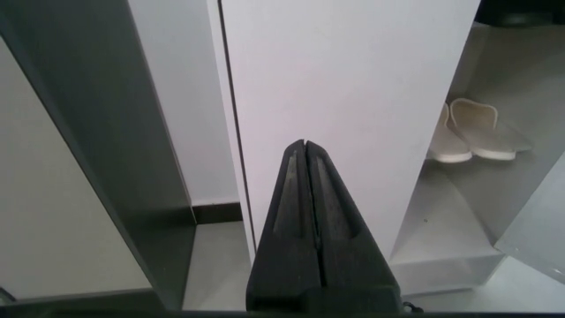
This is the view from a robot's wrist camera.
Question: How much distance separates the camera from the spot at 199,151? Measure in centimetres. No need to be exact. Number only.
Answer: 80

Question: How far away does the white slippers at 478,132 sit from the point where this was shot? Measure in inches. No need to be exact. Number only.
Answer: 23

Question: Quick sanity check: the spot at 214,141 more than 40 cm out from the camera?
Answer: Yes.

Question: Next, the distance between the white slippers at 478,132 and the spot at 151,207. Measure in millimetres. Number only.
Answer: 695

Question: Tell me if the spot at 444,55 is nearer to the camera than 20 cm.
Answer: No.

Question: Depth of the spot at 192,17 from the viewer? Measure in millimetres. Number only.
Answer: 587

